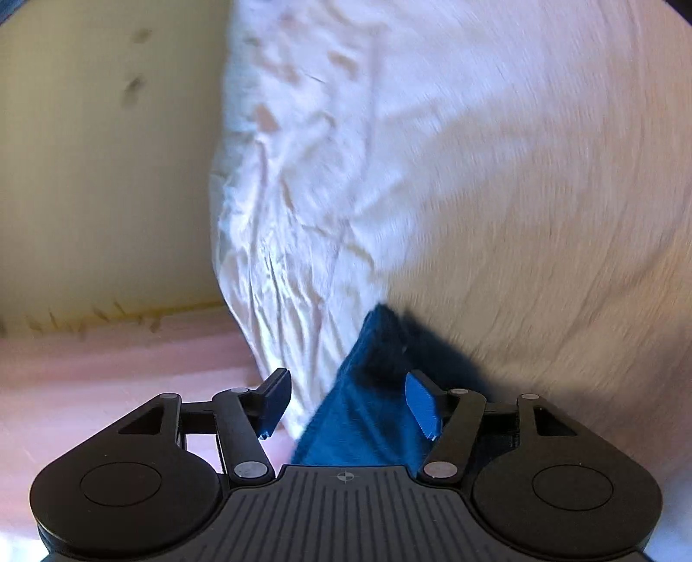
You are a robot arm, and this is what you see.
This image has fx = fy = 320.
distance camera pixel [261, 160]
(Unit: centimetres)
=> 55.4 centimetres.
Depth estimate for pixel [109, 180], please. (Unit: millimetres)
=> 1215 millimetres.
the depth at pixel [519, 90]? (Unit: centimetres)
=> 13.9 centimetres.
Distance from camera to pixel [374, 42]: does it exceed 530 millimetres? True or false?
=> False.
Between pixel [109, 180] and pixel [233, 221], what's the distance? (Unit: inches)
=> 43.9 inches.
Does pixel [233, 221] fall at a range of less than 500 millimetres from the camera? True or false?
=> False.
